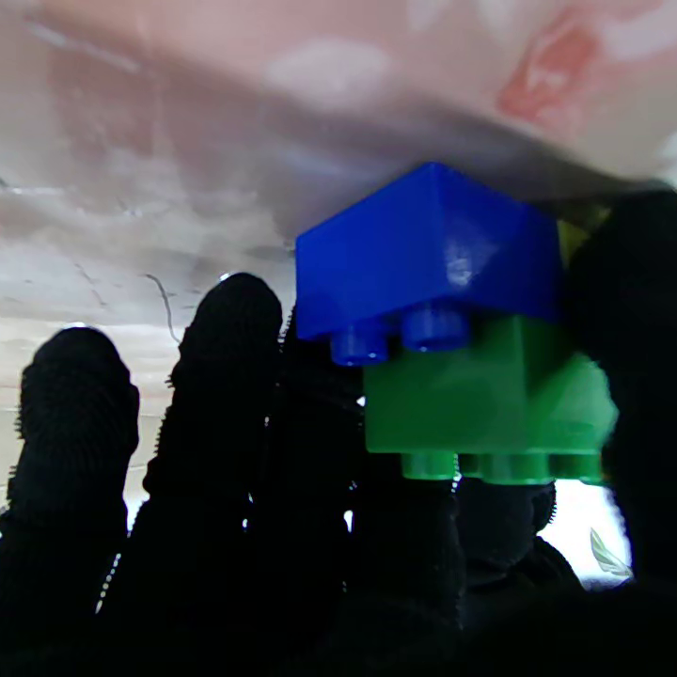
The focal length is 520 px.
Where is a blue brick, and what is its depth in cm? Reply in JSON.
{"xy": [434, 255], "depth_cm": 6.6}
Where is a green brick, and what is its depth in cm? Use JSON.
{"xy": [494, 410], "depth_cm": 7.2}
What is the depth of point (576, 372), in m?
0.076
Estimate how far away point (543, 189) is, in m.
0.075
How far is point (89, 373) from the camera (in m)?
0.095
